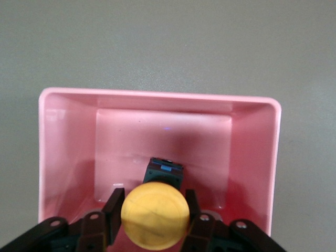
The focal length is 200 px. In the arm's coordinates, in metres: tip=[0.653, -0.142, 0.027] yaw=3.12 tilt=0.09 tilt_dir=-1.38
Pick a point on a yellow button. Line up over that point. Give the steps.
Yellow button: pixel (155, 215)
Spot straight below the gripper: (155, 200)
Gap right in the image: about 0.004 m
Gap up in the image: about 0.011 m, after correcting for the viewing angle (in raw pixels, the point is below the landing spot)
Image right, in the arm's axes = (cos(yaw), sin(yaw)) = (cos(3.12), sin(3.12)) = (-1.000, 0.022)
Image up, in the arm's axes = (-sin(yaw), cos(yaw)) = (-0.022, -1.000)
Move = gap right * image right + gap up * image up = 0.004 * (-1.000, 0.022) + 0.011 * (-0.022, -1.000) = (-0.004, -0.011) m
Goal = tip + move = (0.653, -0.142) + (-0.004, -0.011) = (0.649, -0.153) m
Distance to move = sqrt((-0.004)^2 + (-0.011)^2) = 0.012 m
Already lined up (within 0.02 m)? 0.012 < 0.02, so yes
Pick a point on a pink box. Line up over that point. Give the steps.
Pink box: pixel (68, 136)
Spot straight below the gripper: (155, 200)
Gap right in the image: about -0.060 m
Gap up in the image: about 0.054 m
Image right, in the arm's axes = (cos(yaw), sin(yaw)) = (cos(3.12), sin(3.12)) = (-1.000, 0.022)
Image up, in the arm's axes = (-sin(yaw), cos(yaw)) = (-0.022, -1.000)
Move = gap right * image right + gap up * image up = -0.060 * (-1.000, 0.022) + 0.054 * (-0.022, -1.000) = (0.059, -0.055) m
Goal = tip + move = (0.653, -0.142) + (0.059, -0.055) = (0.712, -0.197) m
Distance to move = sqrt(0.059^2 + (-0.055)^2) = 0.081 m
Already lined up (within 0.02 m)? 0.081 >= 0.02, so no
